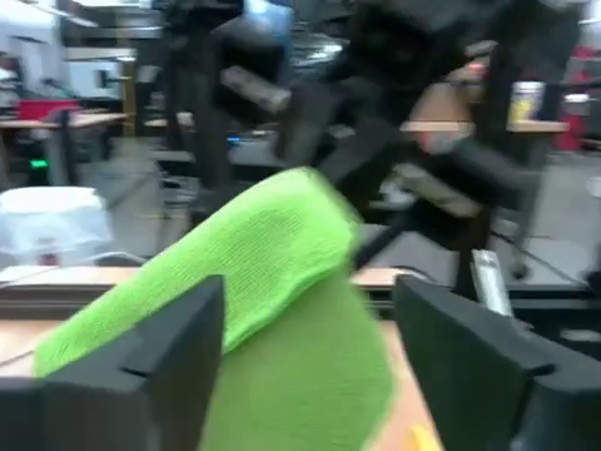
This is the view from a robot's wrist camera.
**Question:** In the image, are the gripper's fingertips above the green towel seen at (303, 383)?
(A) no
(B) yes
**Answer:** B

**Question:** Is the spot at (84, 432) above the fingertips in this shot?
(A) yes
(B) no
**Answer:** B

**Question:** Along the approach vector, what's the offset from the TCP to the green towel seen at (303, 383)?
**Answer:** 0.005m.

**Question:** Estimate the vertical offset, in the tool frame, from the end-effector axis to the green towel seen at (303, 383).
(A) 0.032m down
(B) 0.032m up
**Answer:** A

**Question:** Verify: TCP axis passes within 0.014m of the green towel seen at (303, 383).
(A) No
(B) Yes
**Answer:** A

